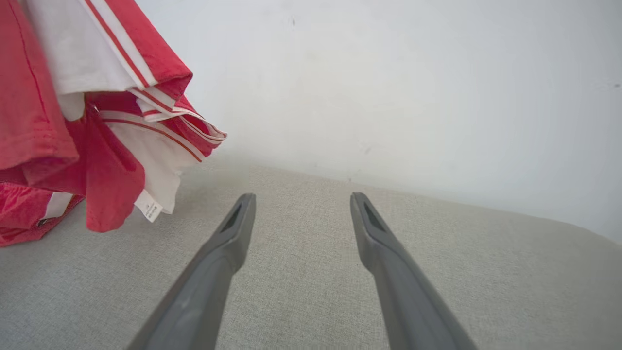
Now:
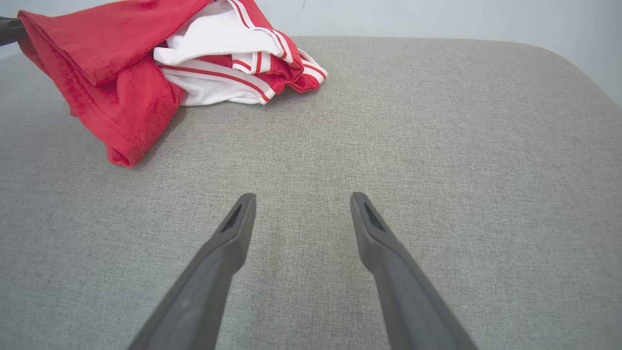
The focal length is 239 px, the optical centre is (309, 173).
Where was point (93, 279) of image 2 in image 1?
out of view
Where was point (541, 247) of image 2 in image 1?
out of view
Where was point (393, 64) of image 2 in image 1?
[464, 251]
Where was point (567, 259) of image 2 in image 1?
out of view
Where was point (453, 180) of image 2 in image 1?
out of view
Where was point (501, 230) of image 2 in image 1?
out of view
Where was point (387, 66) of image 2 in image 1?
[459, 254]
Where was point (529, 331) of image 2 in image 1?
out of view
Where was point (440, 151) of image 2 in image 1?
out of view
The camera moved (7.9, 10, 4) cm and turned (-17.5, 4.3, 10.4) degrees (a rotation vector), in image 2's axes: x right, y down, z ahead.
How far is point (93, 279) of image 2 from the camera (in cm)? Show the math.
In image 1: out of view, so can't triangulate
Depth by eye ~ 15.6 cm
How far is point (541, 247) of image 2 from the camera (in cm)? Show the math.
In image 1: out of view, so can't triangulate
Depth by eye ~ 15.5 cm
